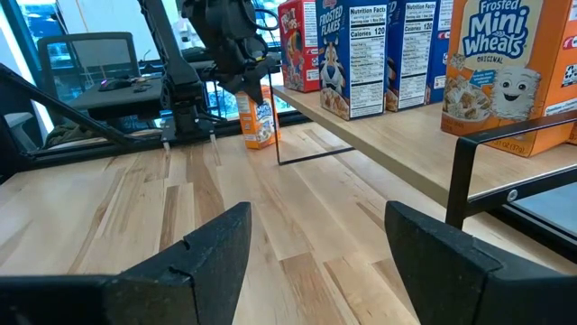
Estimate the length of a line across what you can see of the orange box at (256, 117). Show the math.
Physical size ≈ 6.9 cm
Edge pixels: (240, 120), (272, 115)
Size in the image = √((272 - 240)² + (120 - 115)²) = 32 px
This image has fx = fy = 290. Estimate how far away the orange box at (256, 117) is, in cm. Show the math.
Depth = focal length · physical size / size in the image = 290 · 6.9 / 32 = 62.5 cm
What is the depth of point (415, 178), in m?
0.186
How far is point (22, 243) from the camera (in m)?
0.393
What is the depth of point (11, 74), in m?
0.561
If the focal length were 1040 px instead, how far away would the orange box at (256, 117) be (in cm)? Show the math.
Depth = focal length · physical size / size in the image = 1040 · 6.9 / 32 = 224.2 cm
